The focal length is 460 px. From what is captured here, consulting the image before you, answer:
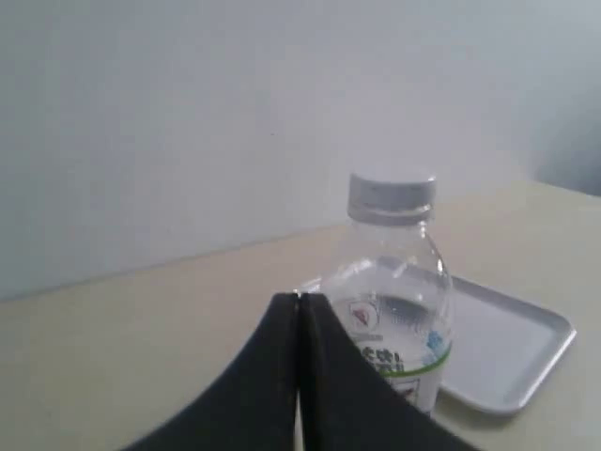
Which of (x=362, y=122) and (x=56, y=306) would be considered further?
(x=362, y=122)

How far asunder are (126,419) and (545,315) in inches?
16.69

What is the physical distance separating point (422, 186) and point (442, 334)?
0.082 metres

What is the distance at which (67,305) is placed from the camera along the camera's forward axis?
542mm

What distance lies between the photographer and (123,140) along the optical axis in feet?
1.827

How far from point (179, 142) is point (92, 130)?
101mm

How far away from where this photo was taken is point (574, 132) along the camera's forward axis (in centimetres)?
98.0

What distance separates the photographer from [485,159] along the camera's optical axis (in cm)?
88.1

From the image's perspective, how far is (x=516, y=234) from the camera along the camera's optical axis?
0.728 metres

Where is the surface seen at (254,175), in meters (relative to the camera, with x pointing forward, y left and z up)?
(0.658, 0.064, 0.042)

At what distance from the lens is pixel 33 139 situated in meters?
0.511

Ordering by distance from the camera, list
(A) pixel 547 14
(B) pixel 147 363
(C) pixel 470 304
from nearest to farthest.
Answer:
(B) pixel 147 363 < (C) pixel 470 304 < (A) pixel 547 14

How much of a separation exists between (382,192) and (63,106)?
429mm

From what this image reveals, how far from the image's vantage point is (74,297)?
559 mm

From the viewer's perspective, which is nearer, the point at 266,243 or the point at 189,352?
the point at 189,352

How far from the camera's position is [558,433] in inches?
14.10

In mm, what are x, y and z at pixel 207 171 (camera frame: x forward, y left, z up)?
(622, 124, 45)

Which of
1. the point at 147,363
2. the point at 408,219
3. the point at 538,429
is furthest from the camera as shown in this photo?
the point at 147,363

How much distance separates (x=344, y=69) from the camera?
2.180 ft

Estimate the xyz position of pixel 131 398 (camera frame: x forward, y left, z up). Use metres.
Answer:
(0.397, 0.142, -0.165)

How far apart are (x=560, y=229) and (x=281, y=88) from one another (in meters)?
0.497

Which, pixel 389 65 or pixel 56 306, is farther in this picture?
pixel 389 65

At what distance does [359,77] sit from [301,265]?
0.287 metres
